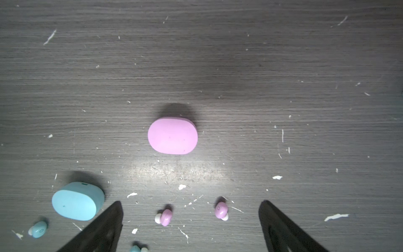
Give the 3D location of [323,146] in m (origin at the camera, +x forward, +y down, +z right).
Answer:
(0.188, 0.024, 0.173)

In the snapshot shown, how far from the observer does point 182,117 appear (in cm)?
18.3

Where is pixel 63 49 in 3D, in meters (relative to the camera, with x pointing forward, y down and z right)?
(0.169, -0.088, -0.156)

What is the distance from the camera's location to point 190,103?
17.9 cm

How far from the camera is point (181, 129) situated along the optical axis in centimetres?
15.9

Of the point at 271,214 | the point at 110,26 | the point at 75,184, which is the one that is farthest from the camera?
the point at 75,184

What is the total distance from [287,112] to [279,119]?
0.012 m

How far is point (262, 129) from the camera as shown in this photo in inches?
7.27

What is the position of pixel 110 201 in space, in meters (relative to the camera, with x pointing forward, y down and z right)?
(0.211, 0.104, -0.127)

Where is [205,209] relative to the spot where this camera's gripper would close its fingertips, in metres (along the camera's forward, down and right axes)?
(0.116, 0.065, 0.016)

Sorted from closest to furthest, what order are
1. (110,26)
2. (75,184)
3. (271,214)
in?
(271,214) < (110,26) < (75,184)

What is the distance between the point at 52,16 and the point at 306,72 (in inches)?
11.98

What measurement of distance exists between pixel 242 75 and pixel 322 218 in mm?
232

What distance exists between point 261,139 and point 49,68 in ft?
0.923

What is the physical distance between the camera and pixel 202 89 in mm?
176

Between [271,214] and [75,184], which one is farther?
[75,184]

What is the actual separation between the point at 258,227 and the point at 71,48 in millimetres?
343

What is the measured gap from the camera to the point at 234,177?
200mm

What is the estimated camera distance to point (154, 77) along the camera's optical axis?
0.174 m

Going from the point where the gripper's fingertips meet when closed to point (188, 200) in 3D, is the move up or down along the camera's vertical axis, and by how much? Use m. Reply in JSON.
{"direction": "down", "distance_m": 0.051}

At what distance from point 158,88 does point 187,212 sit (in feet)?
0.566

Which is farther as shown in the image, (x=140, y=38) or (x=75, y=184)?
(x=75, y=184)

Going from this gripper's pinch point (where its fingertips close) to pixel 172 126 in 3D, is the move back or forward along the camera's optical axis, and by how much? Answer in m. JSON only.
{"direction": "forward", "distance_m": 0.064}

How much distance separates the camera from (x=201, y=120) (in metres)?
0.184

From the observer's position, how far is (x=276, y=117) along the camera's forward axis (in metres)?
0.181

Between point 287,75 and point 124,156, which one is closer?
point 287,75

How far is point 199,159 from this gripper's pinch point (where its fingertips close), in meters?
0.100
